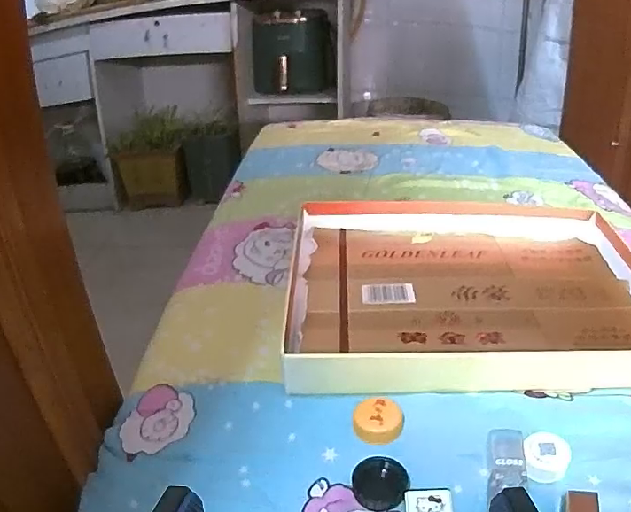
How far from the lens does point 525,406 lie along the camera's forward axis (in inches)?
12.74

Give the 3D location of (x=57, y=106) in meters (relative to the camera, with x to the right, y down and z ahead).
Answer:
(-0.952, -0.585, 1.825)

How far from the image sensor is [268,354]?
1.249ft

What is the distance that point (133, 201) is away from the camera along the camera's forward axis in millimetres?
1934

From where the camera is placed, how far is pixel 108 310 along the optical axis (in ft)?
4.707

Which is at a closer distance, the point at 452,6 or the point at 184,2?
the point at 184,2

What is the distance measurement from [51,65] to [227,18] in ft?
2.142

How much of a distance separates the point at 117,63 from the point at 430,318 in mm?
1780

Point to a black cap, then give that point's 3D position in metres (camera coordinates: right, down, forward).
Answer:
(381,484), at (0.034, 0.119, 0.268)

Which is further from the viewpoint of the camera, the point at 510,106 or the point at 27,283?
the point at 510,106

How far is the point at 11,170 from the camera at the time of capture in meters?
0.239

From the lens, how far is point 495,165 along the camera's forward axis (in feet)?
2.339

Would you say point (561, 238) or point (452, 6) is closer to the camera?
point (561, 238)

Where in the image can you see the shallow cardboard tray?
[487, 367]

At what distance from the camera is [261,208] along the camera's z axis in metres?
0.610

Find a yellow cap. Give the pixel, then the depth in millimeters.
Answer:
[377, 420], 307 millimeters

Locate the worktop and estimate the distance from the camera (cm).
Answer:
[217,367], 37.1 cm

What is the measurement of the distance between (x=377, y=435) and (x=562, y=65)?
1.454 metres

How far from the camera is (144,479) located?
0.284 metres

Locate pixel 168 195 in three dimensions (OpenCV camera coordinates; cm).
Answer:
(-52.1, -22.7, 190.4)

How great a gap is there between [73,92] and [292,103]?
77.4cm
